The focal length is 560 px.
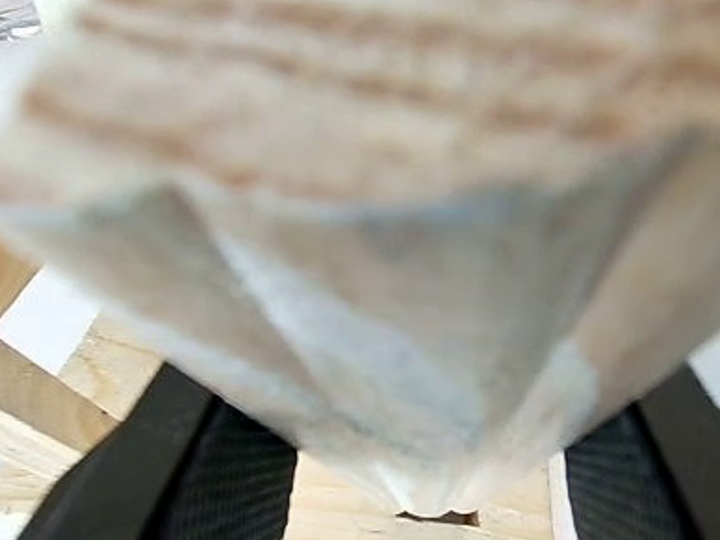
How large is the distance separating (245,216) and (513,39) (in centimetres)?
2.6

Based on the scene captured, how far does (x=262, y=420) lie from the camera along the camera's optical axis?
0.072 metres

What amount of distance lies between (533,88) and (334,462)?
0.059m

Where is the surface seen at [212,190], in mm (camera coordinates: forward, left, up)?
(46, 11, 6)

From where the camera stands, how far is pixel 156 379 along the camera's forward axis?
0.072m

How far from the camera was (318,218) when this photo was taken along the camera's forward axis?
4.5 cm

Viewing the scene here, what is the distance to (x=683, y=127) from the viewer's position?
0.129 feet

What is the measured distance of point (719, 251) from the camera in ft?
0.144

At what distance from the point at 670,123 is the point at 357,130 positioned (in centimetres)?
2.4

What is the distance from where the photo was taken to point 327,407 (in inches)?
2.61

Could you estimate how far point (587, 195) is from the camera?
41 millimetres

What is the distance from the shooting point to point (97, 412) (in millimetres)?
154

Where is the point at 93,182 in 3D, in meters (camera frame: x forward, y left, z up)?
(0.048, 0.021, 0.007)

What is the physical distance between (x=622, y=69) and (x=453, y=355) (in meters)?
0.029

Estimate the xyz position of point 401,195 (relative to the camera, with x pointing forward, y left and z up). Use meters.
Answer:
(0.043, -0.003, 0.006)

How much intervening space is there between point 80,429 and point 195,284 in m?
0.115

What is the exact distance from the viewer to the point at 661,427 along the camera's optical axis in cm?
5.8

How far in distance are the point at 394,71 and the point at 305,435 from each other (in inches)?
1.86
